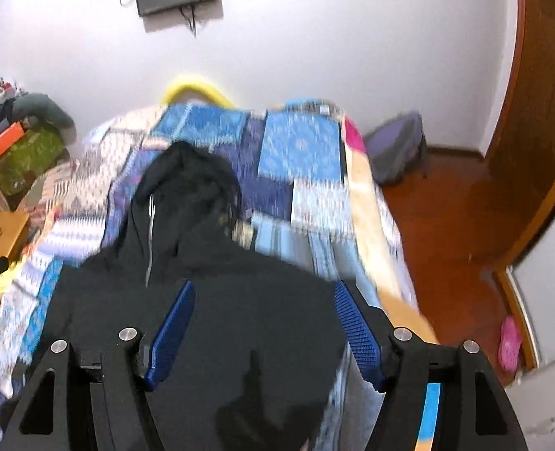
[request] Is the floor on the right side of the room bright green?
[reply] No, the floor there is reddish-brown.
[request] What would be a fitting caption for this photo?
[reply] Gripper above dark clothing on a bed
[request] I'd like the distance from the camera to the grey backpack at pixel 398,150. (Unit: millimetres) No need to be exact. Format: JSON
[reply] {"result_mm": 1175}
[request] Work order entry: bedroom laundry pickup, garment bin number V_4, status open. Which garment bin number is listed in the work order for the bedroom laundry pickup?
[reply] The garment bin number listed is V_4.
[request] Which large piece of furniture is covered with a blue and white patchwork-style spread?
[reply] A bed
